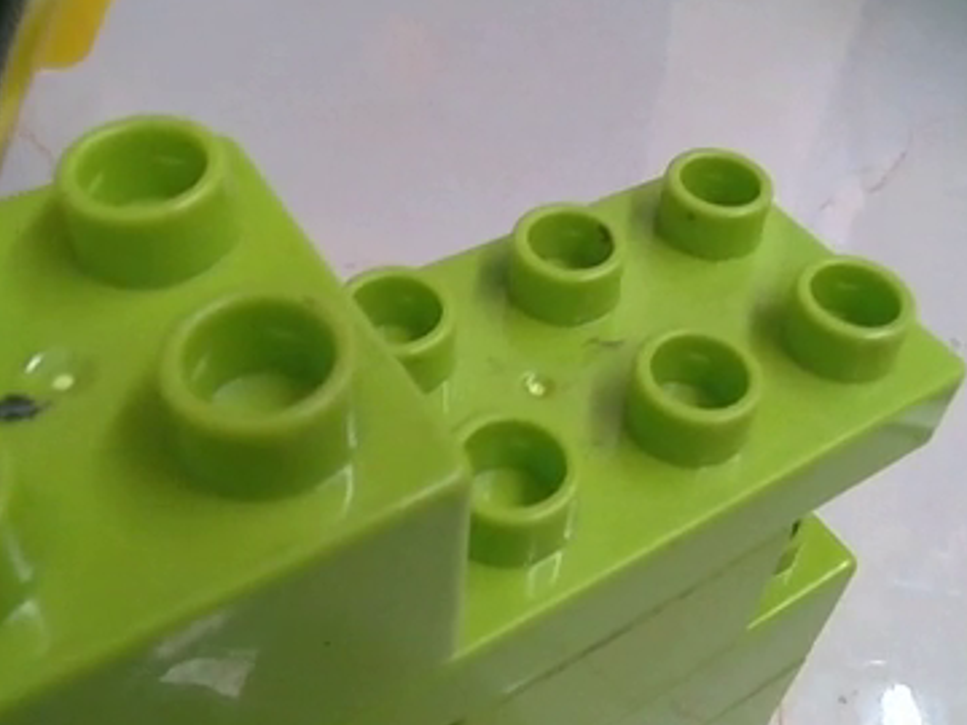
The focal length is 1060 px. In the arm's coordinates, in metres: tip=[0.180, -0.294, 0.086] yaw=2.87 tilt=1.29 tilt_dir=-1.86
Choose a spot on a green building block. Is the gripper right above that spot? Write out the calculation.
Green building block: pixel (417, 519)
Where the gripper would land: (489, 667)
Offset right in the image ≈ -0.005 m
Offset up in the image ≈ -0.011 m, after correcting for the viewing angle (in raw pixels, the point is above the landing spot)
Image right, in the arm's axes = (cos(yaw), sin(yaw)) = (cos(2.87), sin(2.87)) = (-0.963, 0.268)
Image up, in the arm's axes = (-sin(yaw), cos(yaw)) = (-0.268, -0.963)
Move = offset right × image right + offset up × image up = -0.005 × (-0.963, 0.268) + (-0.011) × (-0.268, -0.963) = (0.008, 0.009) m
Target = tip + move = (0.180, -0.294) + (0.008, 0.009) = (0.188, -0.285) m
Length of the move = √(0.008² + 0.009²) = 0.012 m
Lined up (within 0.02 m)? 0.012 < 0.02, so yes
